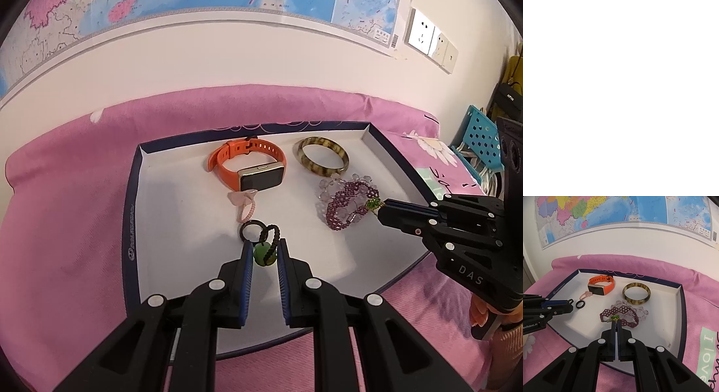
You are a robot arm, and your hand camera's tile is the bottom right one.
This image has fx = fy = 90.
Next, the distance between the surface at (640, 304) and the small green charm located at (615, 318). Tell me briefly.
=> I'd say 73 mm.
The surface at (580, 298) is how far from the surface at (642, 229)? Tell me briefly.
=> Best guess: 250 mm.
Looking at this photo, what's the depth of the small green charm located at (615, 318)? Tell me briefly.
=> The camera is 127 mm from the small green charm located at (615, 318).
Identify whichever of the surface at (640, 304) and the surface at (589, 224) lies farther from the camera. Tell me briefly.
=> The surface at (589, 224) is deeper.
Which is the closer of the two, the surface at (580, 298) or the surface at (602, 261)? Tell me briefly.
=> The surface at (580, 298) is nearer the lens.
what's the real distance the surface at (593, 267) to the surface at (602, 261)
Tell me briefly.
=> 49 mm
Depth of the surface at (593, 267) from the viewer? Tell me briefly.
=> That's 339 mm.
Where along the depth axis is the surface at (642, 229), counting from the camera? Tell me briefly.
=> It's 210 mm away.
